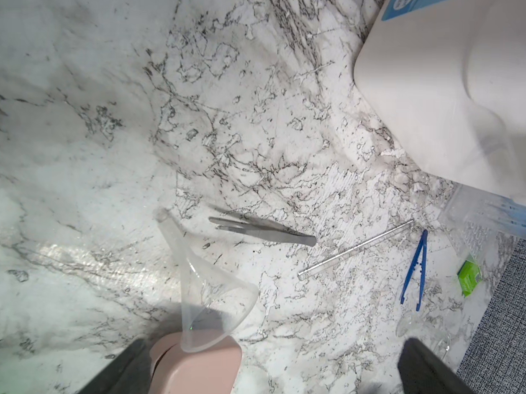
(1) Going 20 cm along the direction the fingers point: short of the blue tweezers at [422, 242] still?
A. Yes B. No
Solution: A
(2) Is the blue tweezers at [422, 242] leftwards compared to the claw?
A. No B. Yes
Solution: A
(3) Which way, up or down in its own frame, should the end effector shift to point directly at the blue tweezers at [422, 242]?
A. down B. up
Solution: A
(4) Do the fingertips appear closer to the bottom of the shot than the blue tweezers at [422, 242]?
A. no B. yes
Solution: B
